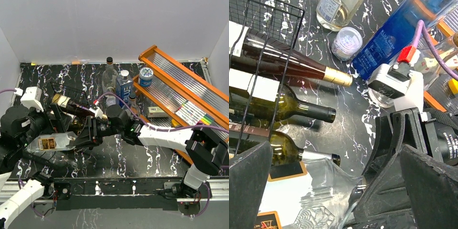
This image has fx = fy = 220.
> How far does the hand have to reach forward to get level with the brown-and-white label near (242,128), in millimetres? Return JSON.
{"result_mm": 108}
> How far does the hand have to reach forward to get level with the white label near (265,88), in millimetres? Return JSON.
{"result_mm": 187}
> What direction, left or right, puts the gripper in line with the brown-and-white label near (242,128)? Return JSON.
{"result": "left"}
